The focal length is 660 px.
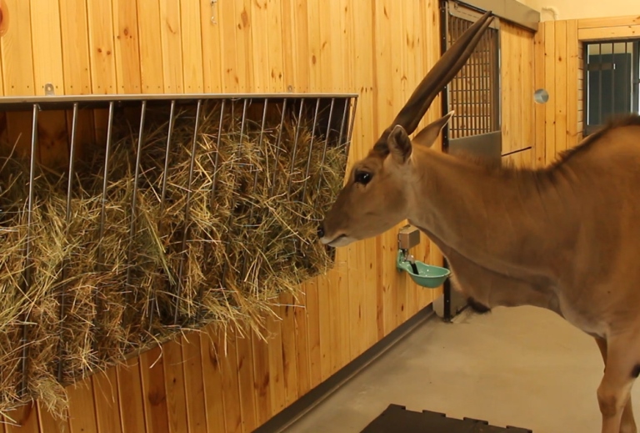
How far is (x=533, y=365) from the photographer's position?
3.33 meters

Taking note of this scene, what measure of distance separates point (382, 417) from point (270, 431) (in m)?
0.46

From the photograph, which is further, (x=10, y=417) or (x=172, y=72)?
(x=172, y=72)

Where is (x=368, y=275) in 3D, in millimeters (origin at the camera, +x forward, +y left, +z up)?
(3260, -239, -291)

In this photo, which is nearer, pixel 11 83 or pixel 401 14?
pixel 11 83

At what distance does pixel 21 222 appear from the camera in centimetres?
146

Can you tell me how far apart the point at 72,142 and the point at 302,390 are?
164 centimetres

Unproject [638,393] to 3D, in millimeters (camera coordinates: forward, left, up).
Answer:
(2984, -1433, -794)

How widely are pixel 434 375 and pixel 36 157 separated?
225 centimetres

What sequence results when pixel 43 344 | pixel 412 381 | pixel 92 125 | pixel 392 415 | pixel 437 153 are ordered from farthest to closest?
pixel 412 381 > pixel 392 415 > pixel 437 153 > pixel 92 125 > pixel 43 344

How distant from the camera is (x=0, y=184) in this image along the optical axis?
151cm

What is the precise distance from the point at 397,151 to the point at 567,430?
1.43 meters

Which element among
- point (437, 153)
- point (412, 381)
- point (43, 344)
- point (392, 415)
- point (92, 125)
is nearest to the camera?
point (43, 344)

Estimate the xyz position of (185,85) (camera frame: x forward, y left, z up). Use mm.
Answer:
(2045, 415, 403)

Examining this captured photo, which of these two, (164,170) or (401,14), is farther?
(401,14)

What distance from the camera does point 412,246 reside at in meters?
3.57

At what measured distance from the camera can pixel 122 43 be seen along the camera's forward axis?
6.07 ft

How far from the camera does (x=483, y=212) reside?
2.09m

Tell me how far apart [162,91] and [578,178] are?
1338 mm

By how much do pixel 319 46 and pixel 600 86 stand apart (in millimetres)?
3929

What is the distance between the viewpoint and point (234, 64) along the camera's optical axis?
87.7 inches

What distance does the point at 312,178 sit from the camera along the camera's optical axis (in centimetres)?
230

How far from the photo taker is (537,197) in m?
2.12
